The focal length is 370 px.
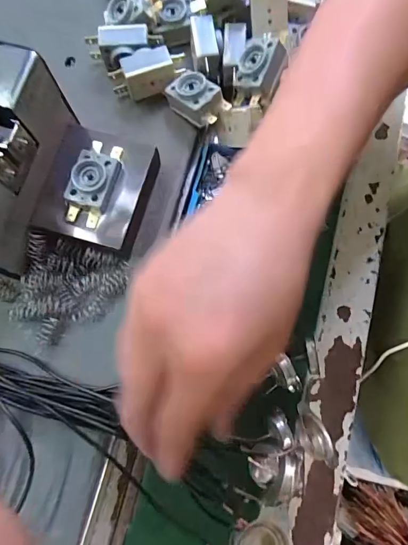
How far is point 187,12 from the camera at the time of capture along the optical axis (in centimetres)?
28.5

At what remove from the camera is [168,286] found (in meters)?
0.163

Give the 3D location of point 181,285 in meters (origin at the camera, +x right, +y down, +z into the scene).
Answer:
(-0.010, 0.005, 0.160)

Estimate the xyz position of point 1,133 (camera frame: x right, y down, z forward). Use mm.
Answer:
(-116, -80, 212)

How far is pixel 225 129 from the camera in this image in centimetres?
28.3

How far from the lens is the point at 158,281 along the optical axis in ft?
0.549

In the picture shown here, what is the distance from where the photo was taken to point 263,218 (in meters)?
0.164

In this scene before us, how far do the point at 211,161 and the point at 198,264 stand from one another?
163mm

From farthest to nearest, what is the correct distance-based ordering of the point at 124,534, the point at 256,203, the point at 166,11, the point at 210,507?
the point at 166,11 → the point at 124,534 → the point at 210,507 → the point at 256,203

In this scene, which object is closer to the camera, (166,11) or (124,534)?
(124,534)

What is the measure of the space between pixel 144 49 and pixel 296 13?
12.8cm

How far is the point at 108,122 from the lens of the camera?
0.967 ft

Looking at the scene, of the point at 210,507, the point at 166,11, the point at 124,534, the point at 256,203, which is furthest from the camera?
the point at 166,11

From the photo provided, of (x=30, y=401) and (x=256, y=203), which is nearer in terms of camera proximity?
(x=256, y=203)

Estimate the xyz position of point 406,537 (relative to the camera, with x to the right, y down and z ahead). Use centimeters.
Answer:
(32.2, 42.1, 58.5)

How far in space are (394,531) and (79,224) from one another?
688 millimetres

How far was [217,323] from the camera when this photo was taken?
5.95 inches

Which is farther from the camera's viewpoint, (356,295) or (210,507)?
(356,295)

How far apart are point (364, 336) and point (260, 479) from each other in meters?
0.131

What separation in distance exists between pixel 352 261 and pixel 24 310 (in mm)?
252

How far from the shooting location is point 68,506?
0.771ft

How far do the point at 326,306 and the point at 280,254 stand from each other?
151 millimetres

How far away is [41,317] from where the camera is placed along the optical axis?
0.830ft
